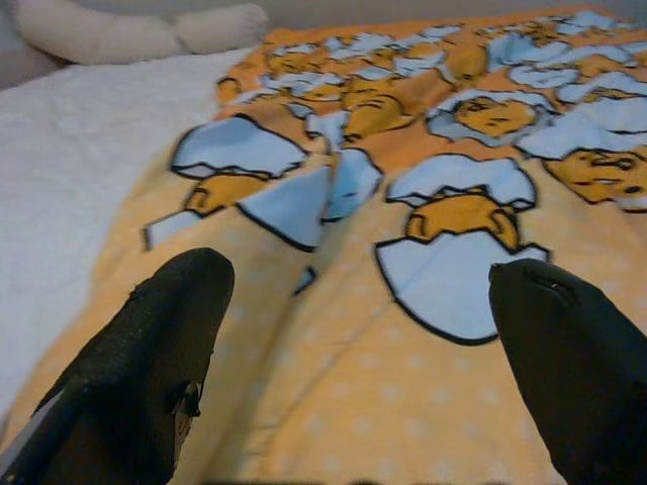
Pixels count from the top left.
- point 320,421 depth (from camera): 25.4 cm
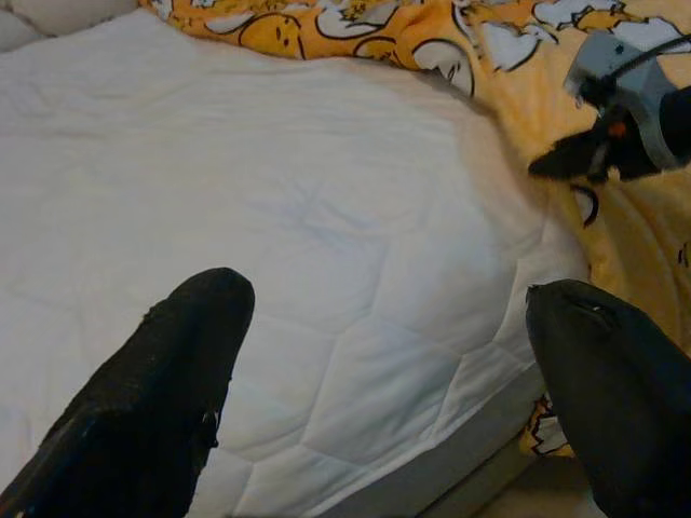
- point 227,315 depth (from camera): 8.9 cm
